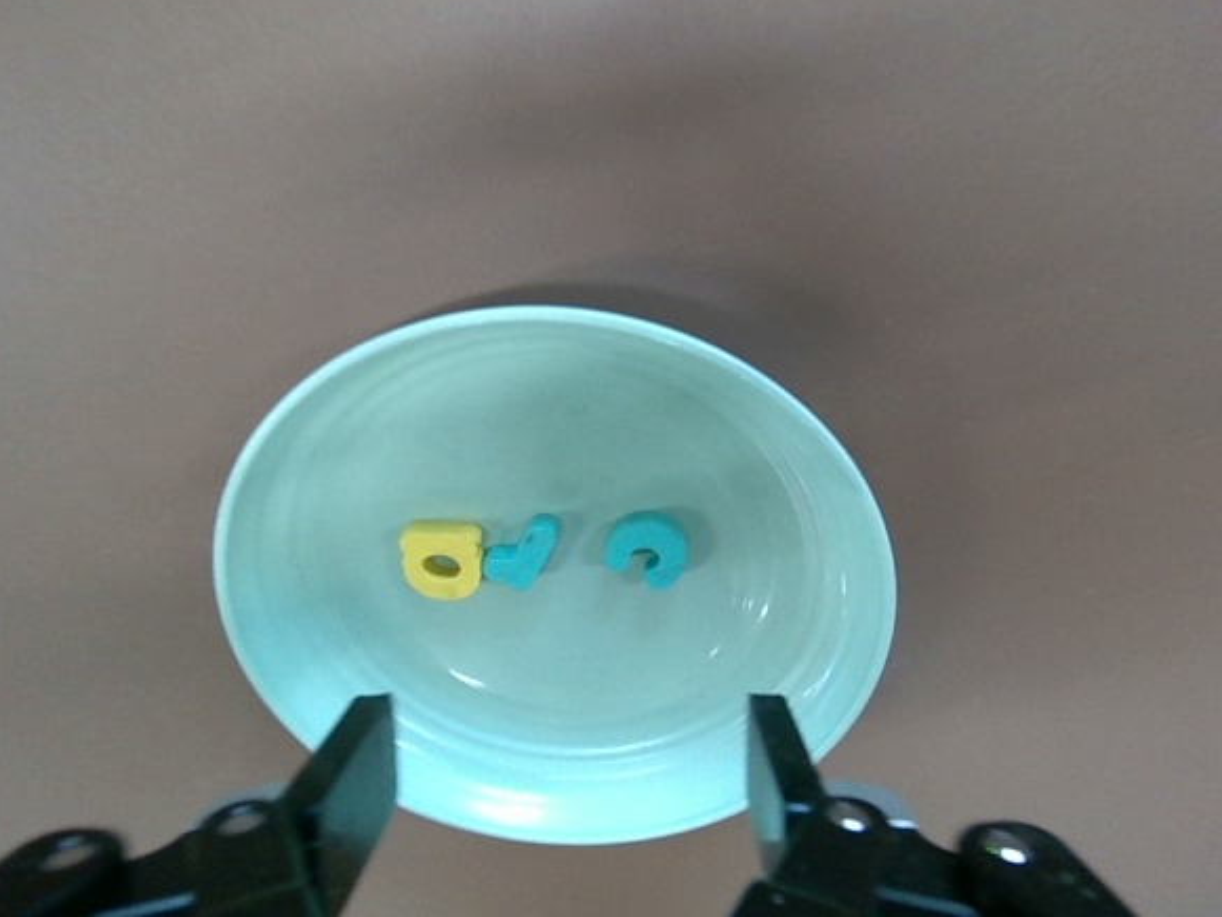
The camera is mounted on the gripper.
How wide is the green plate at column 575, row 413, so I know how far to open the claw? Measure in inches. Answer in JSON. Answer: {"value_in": 7.5}
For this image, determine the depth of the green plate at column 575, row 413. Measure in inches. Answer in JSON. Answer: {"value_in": 8.9}
